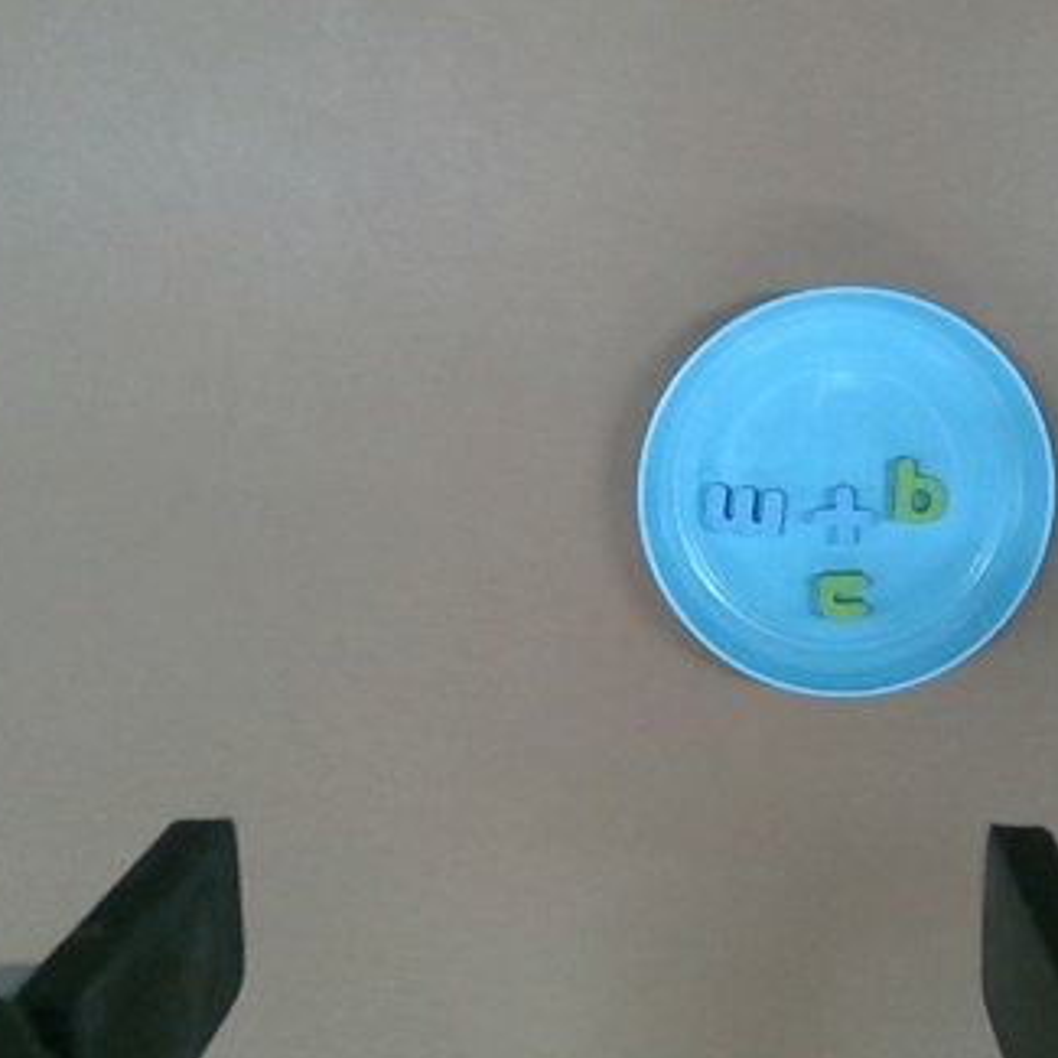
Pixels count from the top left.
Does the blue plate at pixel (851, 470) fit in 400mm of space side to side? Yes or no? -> Yes.
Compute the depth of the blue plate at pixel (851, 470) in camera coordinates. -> 623mm.
